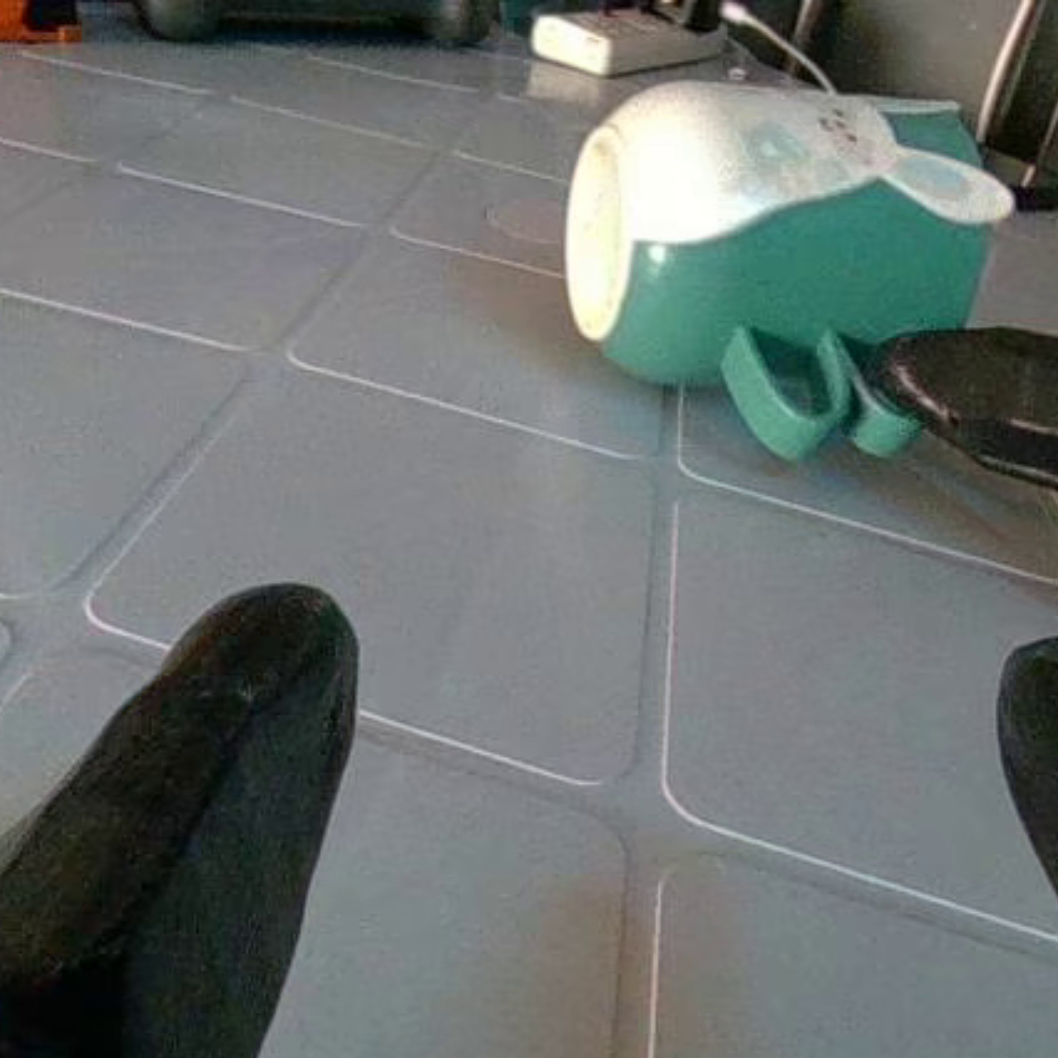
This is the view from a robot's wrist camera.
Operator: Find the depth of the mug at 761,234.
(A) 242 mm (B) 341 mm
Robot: A
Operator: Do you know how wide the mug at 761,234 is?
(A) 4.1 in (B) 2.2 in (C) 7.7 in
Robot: A
